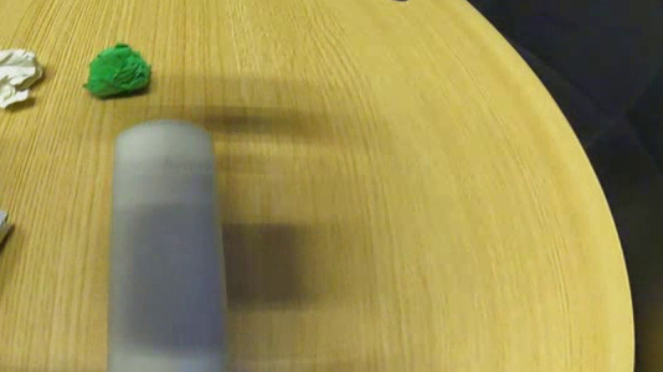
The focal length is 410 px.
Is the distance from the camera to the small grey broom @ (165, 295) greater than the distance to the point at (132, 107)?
Nope.
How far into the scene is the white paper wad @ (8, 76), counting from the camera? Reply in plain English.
15.6 centimeters from the camera.
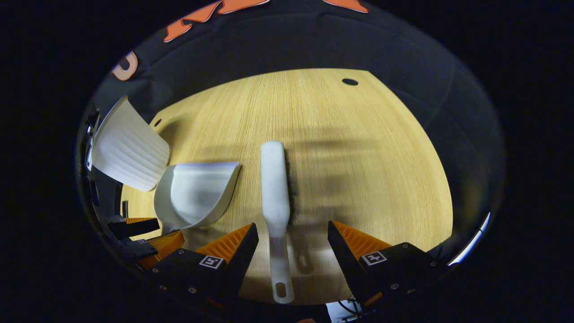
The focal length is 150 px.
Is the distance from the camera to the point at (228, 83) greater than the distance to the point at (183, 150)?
Yep.
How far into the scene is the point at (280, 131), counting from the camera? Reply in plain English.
30.7 centimeters from the camera.
